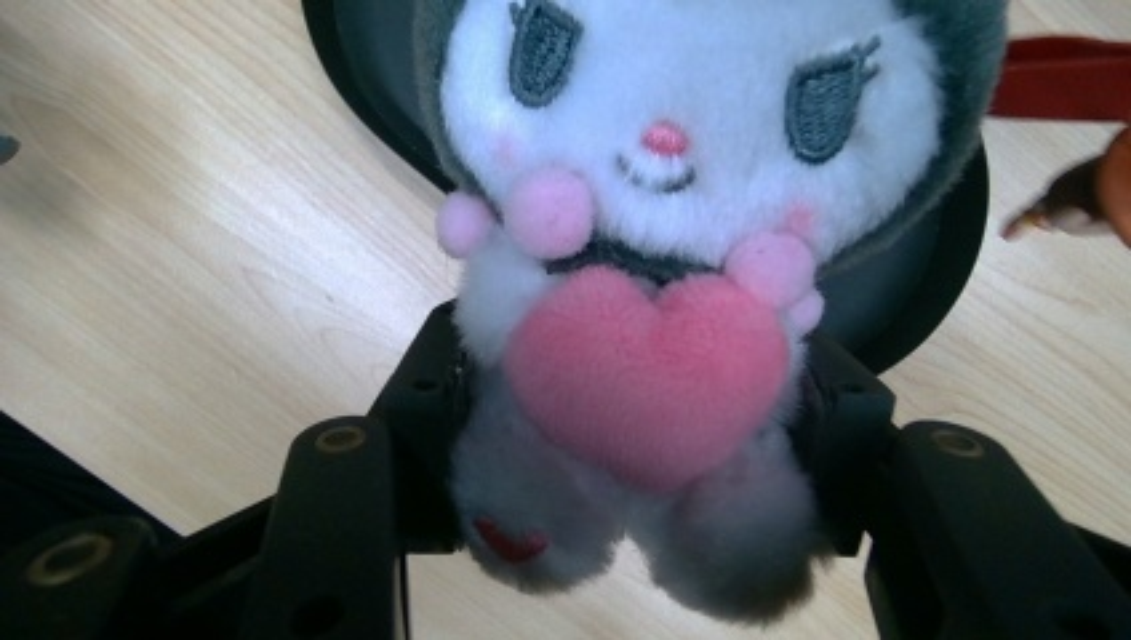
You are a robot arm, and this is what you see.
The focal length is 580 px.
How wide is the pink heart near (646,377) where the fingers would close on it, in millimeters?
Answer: Around 31 millimeters across.
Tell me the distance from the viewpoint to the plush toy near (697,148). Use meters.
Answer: I'd estimate 0.067 meters.
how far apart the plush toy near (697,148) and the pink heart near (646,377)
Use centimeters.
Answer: They're about 2.7 centimeters apart.
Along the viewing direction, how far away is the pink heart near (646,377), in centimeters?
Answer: Looks like 6.8 centimeters.
